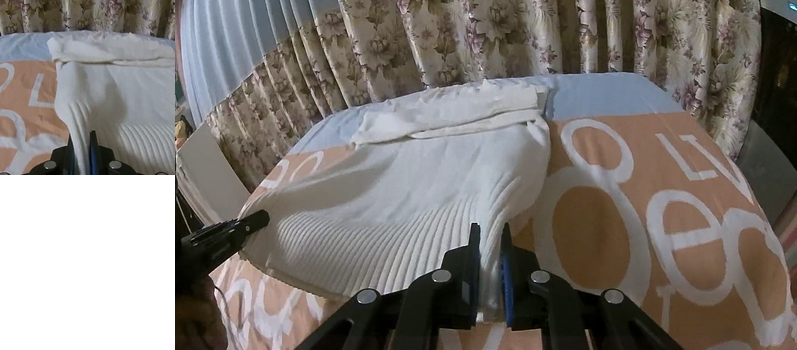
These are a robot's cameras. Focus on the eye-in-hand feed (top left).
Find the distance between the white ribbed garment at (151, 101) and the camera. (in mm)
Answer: about 227 mm
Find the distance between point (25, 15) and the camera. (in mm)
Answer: about 652 mm
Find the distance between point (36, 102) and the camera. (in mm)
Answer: about 282 mm
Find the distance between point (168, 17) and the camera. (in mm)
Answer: about 712 mm
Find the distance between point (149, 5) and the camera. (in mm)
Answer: about 655 mm
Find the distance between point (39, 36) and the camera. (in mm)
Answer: about 542 mm
